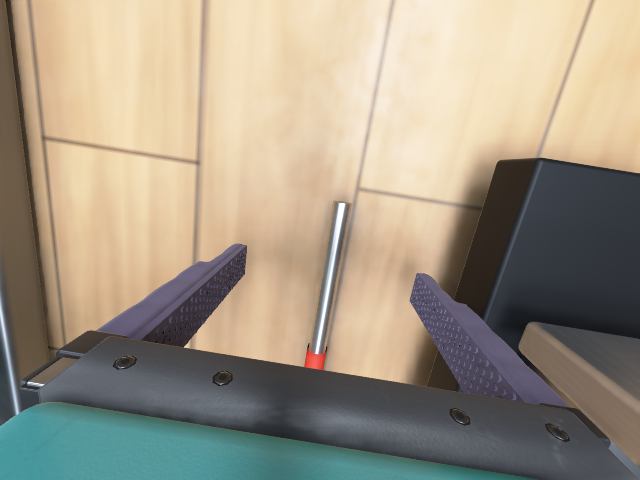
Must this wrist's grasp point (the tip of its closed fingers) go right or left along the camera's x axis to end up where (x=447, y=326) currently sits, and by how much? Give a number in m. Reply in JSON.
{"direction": "right", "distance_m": 0.061}

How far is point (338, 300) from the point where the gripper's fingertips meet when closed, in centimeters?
4.9

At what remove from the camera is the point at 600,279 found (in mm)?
159

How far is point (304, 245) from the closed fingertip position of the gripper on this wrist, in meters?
0.04

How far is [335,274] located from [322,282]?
1.3cm

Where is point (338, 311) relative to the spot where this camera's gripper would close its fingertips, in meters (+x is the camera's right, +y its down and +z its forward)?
(0.010, 0.040, 0.041)

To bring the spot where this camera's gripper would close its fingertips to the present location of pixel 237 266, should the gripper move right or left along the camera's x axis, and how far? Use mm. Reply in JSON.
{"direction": "left", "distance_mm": 64}

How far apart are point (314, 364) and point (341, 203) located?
146mm

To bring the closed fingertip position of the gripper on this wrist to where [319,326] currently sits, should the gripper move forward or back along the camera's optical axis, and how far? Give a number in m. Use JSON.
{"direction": "forward", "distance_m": 0.028}

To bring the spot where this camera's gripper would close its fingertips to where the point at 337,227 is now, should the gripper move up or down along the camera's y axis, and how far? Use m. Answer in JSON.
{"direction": "up", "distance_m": 0.035}

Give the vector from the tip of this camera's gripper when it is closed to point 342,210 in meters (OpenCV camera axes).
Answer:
(0.010, -0.048, 0.001)

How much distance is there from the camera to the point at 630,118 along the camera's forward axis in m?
0.20

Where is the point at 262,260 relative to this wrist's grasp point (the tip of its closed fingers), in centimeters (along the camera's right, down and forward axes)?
(-5.8, -0.7, 3.2)

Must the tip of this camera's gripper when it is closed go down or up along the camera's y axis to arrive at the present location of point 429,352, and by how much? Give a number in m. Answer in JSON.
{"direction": "down", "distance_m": 0.080}

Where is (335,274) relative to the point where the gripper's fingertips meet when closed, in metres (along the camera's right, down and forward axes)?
(0.006, 0.003, 0.016)

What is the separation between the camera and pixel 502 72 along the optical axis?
193 millimetres

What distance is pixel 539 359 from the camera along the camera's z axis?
135 mm

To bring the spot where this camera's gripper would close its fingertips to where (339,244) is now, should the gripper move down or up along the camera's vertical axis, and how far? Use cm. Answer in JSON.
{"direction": "up", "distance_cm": 2.2}

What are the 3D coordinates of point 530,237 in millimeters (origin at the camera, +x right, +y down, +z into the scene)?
(121, -1, 155)
